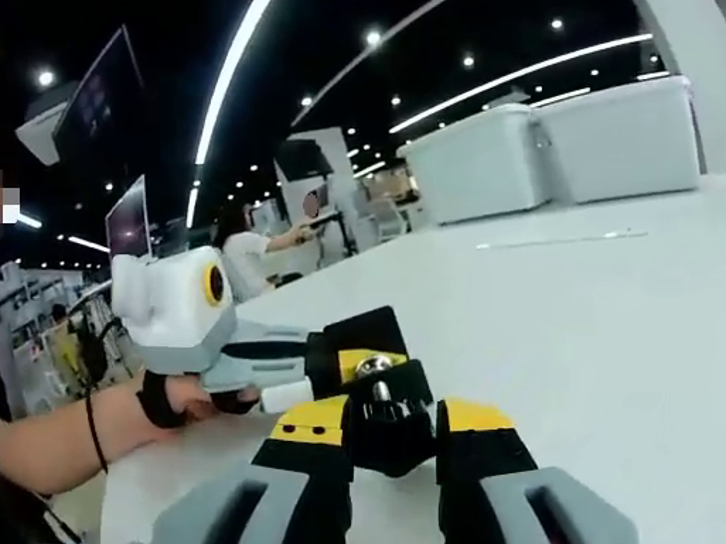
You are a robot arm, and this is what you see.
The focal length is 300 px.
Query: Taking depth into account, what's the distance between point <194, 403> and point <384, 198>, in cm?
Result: around 338.4 centimetres
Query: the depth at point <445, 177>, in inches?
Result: around 31.8 inches
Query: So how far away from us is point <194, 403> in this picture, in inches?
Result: around 6.9 inches
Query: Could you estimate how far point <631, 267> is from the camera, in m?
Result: around 0.198 metres
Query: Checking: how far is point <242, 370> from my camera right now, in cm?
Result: around 16.6 centimetres
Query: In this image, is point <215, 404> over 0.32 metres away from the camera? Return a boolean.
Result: false
